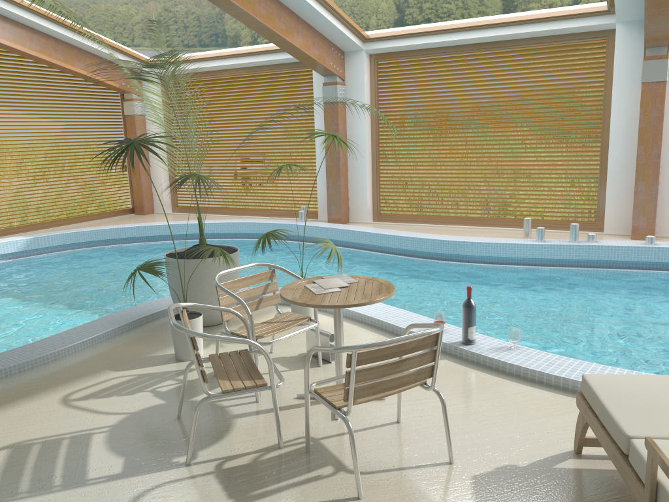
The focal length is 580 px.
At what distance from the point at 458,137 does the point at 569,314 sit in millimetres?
4878

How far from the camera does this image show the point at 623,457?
2.33 metres

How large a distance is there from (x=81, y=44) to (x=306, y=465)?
1062 cm

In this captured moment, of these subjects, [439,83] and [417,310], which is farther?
[439,83]

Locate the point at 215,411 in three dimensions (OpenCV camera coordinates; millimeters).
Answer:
(-727, 984, 3553)

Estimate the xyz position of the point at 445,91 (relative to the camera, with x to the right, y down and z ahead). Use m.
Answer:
(1.91, -2.75, 10.02)

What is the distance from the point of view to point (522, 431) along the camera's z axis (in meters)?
3.20

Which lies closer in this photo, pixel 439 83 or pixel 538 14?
pixel 538 14

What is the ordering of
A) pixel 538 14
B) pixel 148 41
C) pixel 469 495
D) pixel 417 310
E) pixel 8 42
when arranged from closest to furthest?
pixel 469 495 → pixel 417 310 → pixel 538 14 → pixel 8 42 → pixel 148 41

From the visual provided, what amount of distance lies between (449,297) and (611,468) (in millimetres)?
3942

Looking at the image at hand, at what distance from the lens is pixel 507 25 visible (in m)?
8.87

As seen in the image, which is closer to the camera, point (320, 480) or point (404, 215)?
point (320, 480)

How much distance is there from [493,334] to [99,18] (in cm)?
1571

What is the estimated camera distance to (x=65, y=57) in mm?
10969

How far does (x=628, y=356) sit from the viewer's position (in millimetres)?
4833

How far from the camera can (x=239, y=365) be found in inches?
131

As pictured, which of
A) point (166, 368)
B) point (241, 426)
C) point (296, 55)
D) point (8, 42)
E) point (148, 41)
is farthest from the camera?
point (148, 41)

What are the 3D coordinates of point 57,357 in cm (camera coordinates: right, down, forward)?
(-214, 82, 447)

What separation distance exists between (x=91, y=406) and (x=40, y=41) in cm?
917

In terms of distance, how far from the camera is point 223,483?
2.81m

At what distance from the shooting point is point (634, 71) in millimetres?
8234

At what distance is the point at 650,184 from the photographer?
8141 mm

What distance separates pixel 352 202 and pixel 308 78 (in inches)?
103
